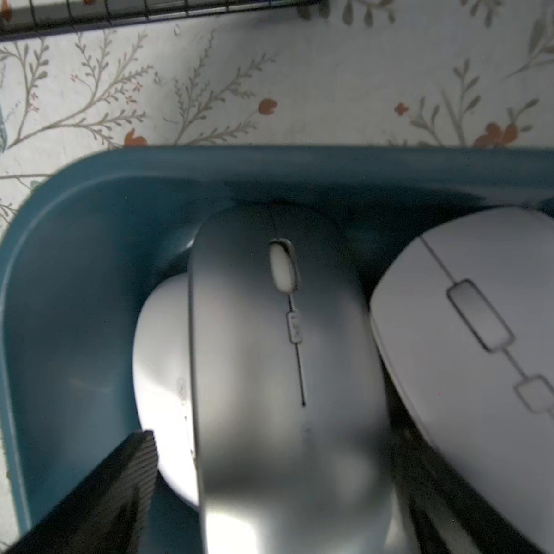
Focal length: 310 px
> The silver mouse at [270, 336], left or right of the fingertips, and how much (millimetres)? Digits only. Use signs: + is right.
-3
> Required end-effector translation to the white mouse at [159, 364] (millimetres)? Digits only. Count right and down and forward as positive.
(-44, -10, +23)
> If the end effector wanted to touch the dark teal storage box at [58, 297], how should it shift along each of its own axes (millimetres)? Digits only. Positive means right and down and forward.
(-63, -42, +13)
